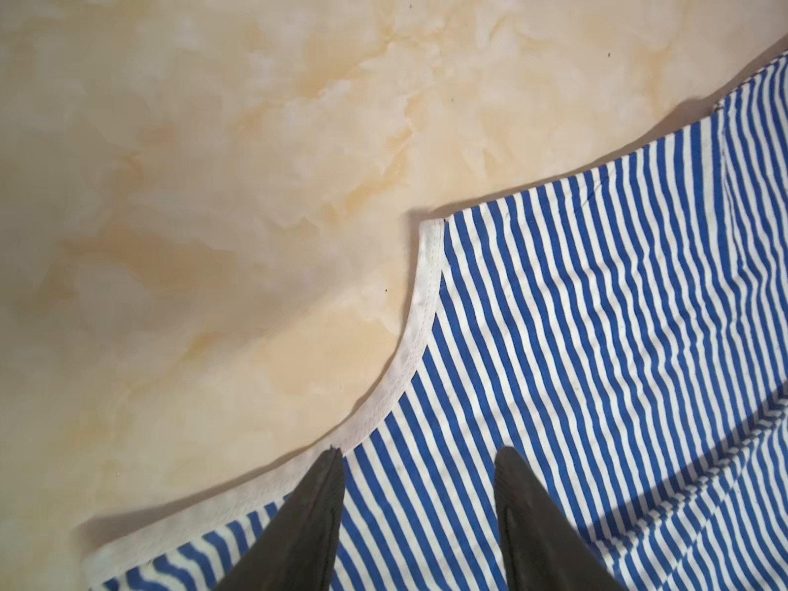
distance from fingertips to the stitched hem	15.4cm.
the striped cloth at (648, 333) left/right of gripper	Right.
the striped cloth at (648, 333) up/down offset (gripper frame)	2.3cm down.
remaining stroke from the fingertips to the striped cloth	10.0cm.
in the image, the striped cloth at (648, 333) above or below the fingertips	Above.
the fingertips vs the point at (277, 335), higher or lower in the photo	Lower.
